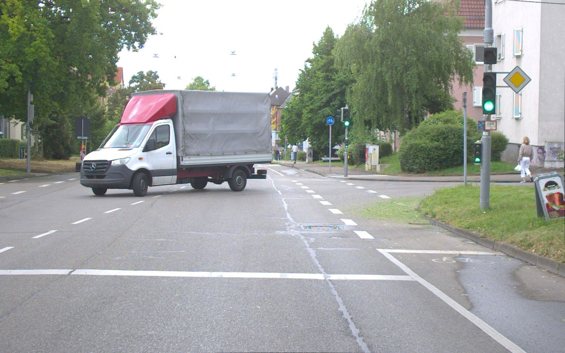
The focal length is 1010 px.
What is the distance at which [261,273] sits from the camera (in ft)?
41.7

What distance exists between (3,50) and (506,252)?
3194 cm

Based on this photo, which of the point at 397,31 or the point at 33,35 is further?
the point at 397,31

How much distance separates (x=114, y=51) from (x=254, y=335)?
4822cm

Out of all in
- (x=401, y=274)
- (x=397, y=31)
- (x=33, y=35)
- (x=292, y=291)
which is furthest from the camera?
(x=397, y=31)

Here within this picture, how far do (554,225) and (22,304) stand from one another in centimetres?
1017

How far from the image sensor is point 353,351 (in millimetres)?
7885

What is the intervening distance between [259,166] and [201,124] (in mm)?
3044

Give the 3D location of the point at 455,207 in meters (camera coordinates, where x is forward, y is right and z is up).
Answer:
(23.36, 4.05, -0.80)

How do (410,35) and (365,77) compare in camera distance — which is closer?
(410,35)

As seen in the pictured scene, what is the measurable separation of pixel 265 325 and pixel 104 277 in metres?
3.60

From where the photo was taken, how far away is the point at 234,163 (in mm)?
31990

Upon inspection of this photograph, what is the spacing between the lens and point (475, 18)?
185 feet

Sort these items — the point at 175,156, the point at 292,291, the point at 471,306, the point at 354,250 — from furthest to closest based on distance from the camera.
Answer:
the point at 175,156
the point at 354,250
the point at 292,291
the point at 471,306

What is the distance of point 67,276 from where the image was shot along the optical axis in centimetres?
1201

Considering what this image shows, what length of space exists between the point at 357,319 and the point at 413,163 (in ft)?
121

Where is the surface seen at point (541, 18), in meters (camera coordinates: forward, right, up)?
(44.95, 11.61, 6.84)

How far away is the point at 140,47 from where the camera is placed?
51.8 m

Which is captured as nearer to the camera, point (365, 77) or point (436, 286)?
point (436, 286)

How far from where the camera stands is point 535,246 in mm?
15262

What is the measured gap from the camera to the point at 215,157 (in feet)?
103

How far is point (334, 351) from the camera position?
7877 mm

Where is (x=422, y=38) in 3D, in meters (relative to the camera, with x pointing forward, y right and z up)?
(53.70, 7.56, 7.12)
